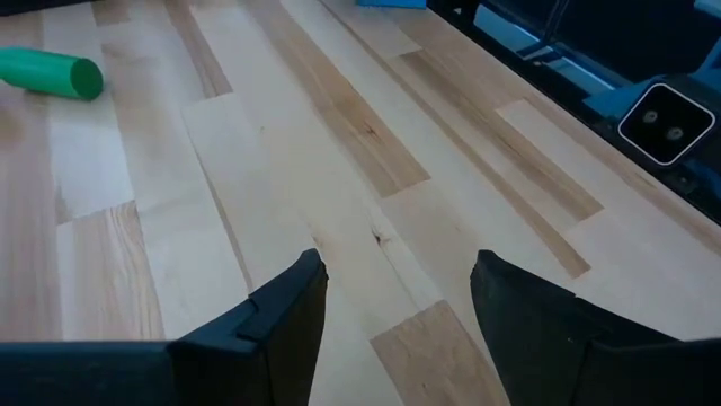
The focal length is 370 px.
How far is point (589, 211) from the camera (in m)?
0.233
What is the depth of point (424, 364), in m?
0.174
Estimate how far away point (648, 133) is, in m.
0.244
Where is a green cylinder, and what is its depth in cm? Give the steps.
Pixel: (63, 74)
Edge pixels: (47, 92), (54, 53)
Apparent size = sqrt((54 - 47)^2 + (92 - 53)^2) = 40 px
Real size: about 2.9 cm
Distance from the camera = focal length * real size / apparent size = 370 * 2.9 / 40 = 26.8 cm
